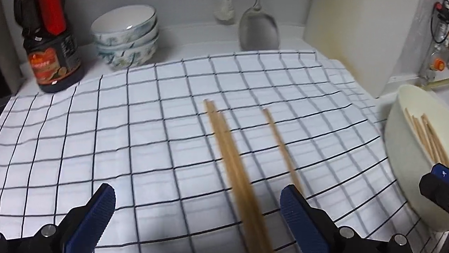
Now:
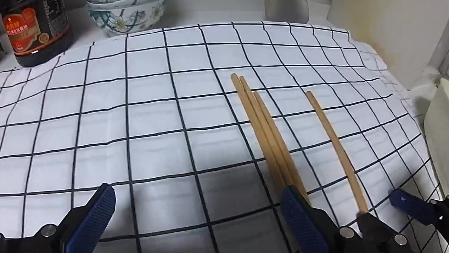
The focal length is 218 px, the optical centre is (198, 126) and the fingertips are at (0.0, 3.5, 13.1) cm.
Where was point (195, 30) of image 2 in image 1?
[179, 65]
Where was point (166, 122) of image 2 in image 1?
[156, 136]
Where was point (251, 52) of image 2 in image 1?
[222, 80]
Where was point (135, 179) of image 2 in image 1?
[134, 173]
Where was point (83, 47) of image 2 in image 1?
[94, 80]
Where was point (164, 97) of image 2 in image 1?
[155, 119]
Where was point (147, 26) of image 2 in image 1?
[143, 62]
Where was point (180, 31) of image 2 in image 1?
[168, 66]
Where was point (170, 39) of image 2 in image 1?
[160, 73]
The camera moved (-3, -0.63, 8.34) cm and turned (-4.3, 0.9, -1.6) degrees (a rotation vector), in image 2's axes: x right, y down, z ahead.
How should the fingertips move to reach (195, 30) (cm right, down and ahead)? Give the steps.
Same point in image 1: (179, 65)
Lens distortion: small
Corrected for the turn = (179, 65) rotated by (4.3, -0.9, 1.6) degrees = (177, 46)
Shift in x = 177 - 195 = -18 px
Pixels from centre = 177 - 198 = -21 px
Depth = (focal length * move right - pixels from centre * move ahead) / shift = (218 * (-3) - (-21) * 8.34) / (-18) = (-654 - (-175.14)) / (-18) = -478.86 / (-18) = 26.6 cm
Right of the camera ~ -0.4 cm
Down from the camera ~ -12.5 cm
From the fingertips = (right, down, depth) - fingertips = (-0.4, -12.5, 26.6) - (0.0, 3.5, 13.1) = (-0.4, -16.0, 13.5) cm
Is that point where the fingertips would close? no
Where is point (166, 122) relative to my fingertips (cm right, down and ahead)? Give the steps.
Same point in image 1: (156, 136)
Lens distortion: small
Corrected for the turn = (156, 136) rotated by (4.3, -0.9, 1.6) degrees = (152, 118)
Shift in x = 152 - 166 = -14 px
Pixels from centre = 152 - 198 = -46 px
Depth = (focal length * move right - pixels from centre * move ahead) / shift = (218 * (-3) - (-46) * 8.34) / (-14) = (-654 - (-383.64)) / (-14) = -270.36 / (-14) = 19.3 cm
Right of the camera = (x - centre x) * depth / focal length = (166 - 198) * 19.3 / 218 = -2.8 cm
Down from the camera = (y - centre y) * depth / focal length = (122 - 126) * 19.3 / 218 = -0.4 cm
From the fingertips = (right, down, depth) - fingertips = (-2.8, -0.4, 19.3) - (0.0, 3.5, 13.1) = (-2.8, -3.9, 6.2) cm
Is that point where the fingertips would close? no
